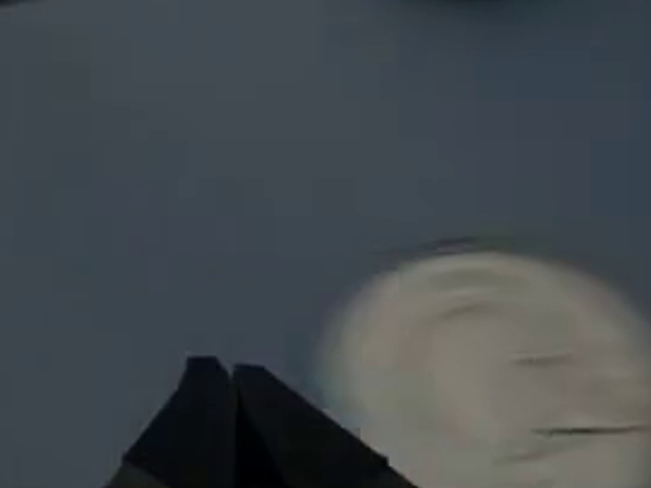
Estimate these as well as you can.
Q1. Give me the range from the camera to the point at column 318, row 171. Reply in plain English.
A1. In camera coordinates, the point at column 318, row 171 has a depth of 28.3 cm.

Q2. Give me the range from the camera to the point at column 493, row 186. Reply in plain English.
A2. In camera coordinates, the point at column 493, row 186 has a depth of 28.4 cm.

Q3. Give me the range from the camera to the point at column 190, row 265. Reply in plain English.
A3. In camera coordinates, the point at column 190, row 265 has a depth of 25.7 cm.

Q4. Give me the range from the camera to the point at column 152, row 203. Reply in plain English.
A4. In camera coordinates, the point at column 152, row 203 has a depth of 27.1 cm.

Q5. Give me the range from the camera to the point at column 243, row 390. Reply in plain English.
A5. In camera coordinates, the point at column 243, row 390 has a depth of 9.7 cm.

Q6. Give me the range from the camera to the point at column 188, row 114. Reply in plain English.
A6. In camera coordinates, the point at column 188, row 114 has a depth of 29.6 cm.

